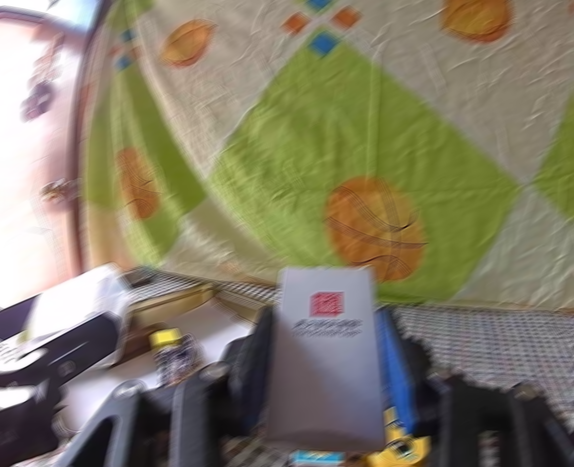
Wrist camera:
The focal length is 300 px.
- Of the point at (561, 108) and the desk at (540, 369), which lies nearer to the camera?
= desk at (540, 369)
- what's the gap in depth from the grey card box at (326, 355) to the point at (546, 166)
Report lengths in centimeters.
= 21.8
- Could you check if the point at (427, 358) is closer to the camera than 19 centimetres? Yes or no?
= yes
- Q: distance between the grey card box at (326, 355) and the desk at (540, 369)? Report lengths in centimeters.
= 32.2
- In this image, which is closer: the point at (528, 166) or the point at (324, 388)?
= point at (324, 388)
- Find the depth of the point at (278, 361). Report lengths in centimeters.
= 10.0
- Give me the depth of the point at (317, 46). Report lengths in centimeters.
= 42.9
